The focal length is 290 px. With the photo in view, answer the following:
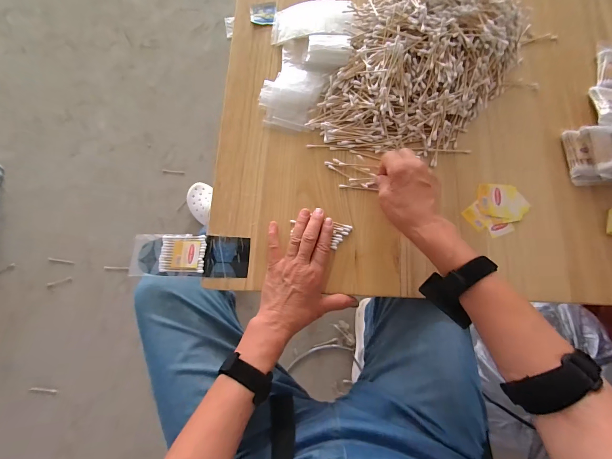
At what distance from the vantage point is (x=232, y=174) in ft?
1.545

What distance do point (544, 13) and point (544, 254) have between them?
46.6cm

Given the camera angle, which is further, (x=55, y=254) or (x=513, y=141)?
(x=55, y=254)

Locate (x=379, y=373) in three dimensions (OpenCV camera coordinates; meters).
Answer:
(0.109, 0.213, 0.437)

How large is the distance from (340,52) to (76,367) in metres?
1.212

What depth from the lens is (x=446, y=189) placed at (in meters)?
0.456

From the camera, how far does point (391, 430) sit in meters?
0.367

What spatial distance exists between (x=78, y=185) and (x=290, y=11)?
3.188 ft

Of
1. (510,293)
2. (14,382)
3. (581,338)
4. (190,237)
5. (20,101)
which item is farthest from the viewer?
(20,101)

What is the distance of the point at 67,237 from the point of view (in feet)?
3.349

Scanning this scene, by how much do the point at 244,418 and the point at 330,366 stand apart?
63.7 cm

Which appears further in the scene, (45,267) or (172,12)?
(172,12)

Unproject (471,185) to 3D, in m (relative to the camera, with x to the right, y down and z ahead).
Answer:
(0.265, -0.071, 0.456)

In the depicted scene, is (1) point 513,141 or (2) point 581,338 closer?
(1) point 513,141

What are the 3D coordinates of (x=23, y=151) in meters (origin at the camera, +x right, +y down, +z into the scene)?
(-1.003, -0.281, 1.061)

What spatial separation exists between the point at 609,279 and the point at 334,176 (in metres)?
0.431

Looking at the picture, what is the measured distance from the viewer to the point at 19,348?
97.6 cm

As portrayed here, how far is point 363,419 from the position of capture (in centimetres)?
37.8

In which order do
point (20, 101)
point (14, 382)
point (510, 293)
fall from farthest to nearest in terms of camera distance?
point (20, 101) > point (14, 382) > point (510, 293)

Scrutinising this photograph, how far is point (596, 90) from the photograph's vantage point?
1.554 ft

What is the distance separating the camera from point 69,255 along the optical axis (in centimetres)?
102.4

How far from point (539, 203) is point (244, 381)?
495 mm

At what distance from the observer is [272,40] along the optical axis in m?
0.522
